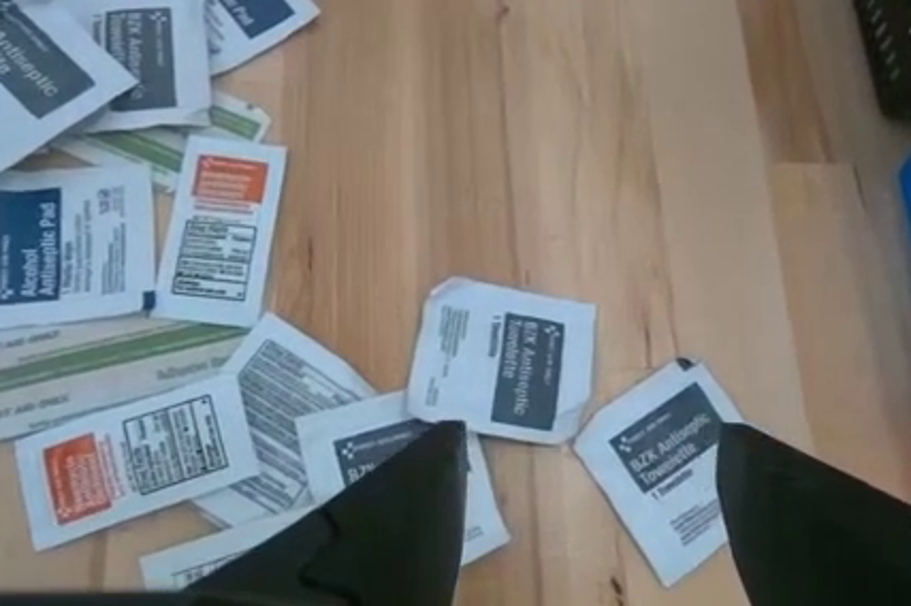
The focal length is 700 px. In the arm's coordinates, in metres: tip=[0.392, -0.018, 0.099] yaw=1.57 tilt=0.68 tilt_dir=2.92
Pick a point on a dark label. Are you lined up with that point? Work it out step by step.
Dark label: pixel (534, 336)
Spot straight below the gripper: (500, 496)
Error right in the picture ≈ 0.010 m
Error up in the picture ≈ 0.051 m
Picture right, in the arm's axes = (cos(yaw), sin(yaw)) = (cos(1.57), sin(1.57)) = (0.001, 1.000)
Picture up, in the arm's axes = (-sin(yaw), cos(yaw)) = (-1.000, 0.001)
Move = error right × picture right + error up × picture up = 0.010 × (0.001, 1.000) + 0.051 × (-1.000, 0.001) = (-0.051, 0.010) m
New position = tip + move = (0.392, -0.018) + (-0.051, 0.010) = (0.341, -0.008) m
Distance to move = √((-0.051)² + 0.010²) = 0.052 m
Lined up (within 0.02 m)? 0.052 ≥ 0.02, so no
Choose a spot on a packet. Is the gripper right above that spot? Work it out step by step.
Packet: pixel (60, 240)
Spot straight below the gripper: (500, 496)
Error right in the picture ≈ -0.136 m
Error up in the picture ≈ 0.073 m
Picture right, in the arm's axes = (cos(yaw), sin(yaw)) = (cos(1.57), sin(1.57)) = (0.001, 1.000)
Picture up, in the arm's axes = (-sin(yaw), cos(yaw)) = (-1.000, 0.001)
Move = error right × picture right + error up × picture up = -0.136 × (0.001, 1.000) + 0.073 × (-1.000, 0.001) = (-0.073, -0.136) m
New position = tip + move = (0.392, -0.018) + (-0.073, -0.136) = (0.319, -0.154) m
Distance to move = √((-0.073)² + (-0.136)²) = 0.154 m
Lined up (within 0.02 m)? 0.154 ≥ 0.02, so no
